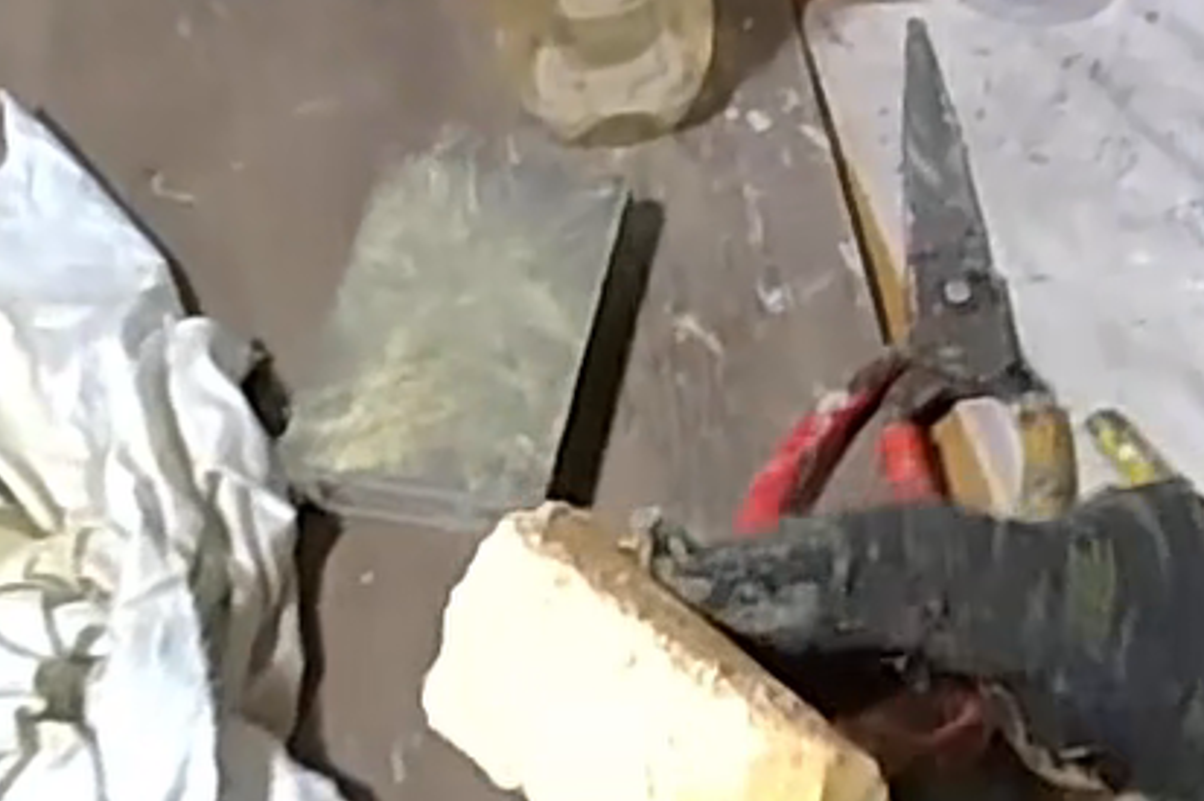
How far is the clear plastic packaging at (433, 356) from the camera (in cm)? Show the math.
Opposite edges: (511, 136), (403, 522)
Actual span ≈ 10.5 cm
Apparent span = √((511 - 403)² + (522 - 136)²) = 401 px
Focal length ≈ 1790 px
Depth = focal length × actual span / apparent span = 1790 × 10.5 / 401 = 46.9 cm
